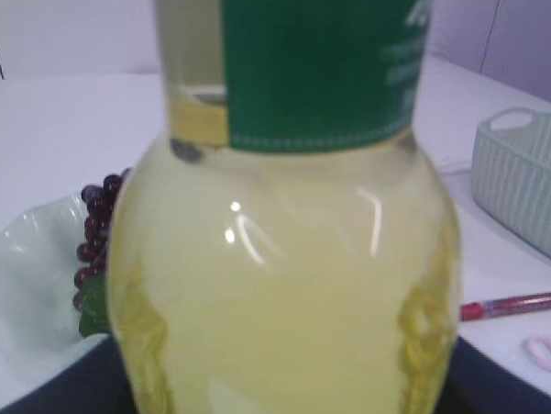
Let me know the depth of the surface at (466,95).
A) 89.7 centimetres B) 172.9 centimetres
A) 89.7 centimetres
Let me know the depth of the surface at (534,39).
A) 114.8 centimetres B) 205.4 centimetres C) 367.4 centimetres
A) 114.8 centimetres
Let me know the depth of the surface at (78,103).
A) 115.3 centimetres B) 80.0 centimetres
B) 80.0 centimetres
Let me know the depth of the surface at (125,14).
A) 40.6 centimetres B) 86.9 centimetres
B) 86.9 centimetres
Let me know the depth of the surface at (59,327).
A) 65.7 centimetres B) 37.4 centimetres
B) 37.4 centimetres
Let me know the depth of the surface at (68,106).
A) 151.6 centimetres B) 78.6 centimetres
B) 78.6 centimetres
